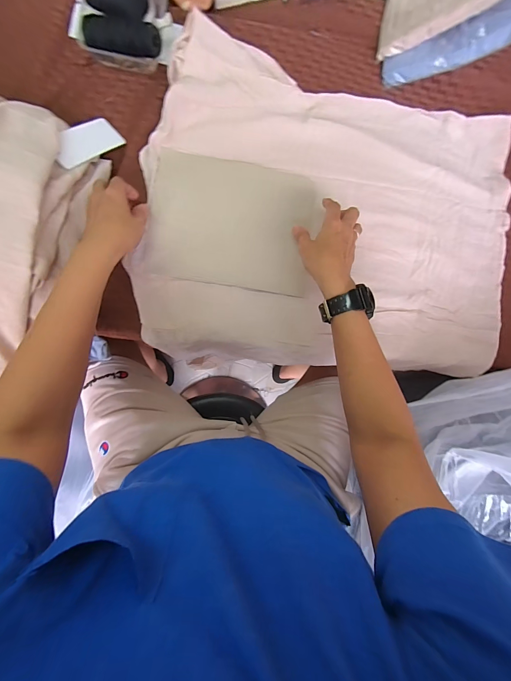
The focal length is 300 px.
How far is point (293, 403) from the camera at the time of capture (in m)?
0.594

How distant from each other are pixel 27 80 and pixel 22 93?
0.073ft

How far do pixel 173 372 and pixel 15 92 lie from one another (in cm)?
77.8

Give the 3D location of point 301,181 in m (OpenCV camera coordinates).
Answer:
(0.075, -0.255, 0.495)

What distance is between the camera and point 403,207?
20.77 inches

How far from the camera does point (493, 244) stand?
0.533 m

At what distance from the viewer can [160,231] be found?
18.70 inches

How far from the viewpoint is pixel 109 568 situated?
236mm

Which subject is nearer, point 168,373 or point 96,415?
point 96,415

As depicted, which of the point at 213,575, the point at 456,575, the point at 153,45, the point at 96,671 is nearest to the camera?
the point at 96,671

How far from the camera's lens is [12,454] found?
0.279m

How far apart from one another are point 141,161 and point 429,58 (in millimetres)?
496

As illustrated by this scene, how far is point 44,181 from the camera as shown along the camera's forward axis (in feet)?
1.219

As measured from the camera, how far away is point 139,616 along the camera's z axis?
206mm

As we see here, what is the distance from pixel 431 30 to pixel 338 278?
442 millimetres

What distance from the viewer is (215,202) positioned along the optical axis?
499 millimetres

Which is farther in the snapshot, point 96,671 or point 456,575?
point 456,575

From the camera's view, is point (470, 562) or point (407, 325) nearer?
point (470, 562)

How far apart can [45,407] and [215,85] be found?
0.521 m

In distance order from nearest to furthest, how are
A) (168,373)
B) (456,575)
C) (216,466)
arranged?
(456,575), (216,466), (168,373)

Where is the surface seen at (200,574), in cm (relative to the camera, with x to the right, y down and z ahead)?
(-4.3, 18.5, 23.1)

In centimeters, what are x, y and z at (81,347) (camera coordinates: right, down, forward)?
(-19.7, 0.8, 34.3)

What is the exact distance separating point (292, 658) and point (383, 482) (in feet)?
0.541
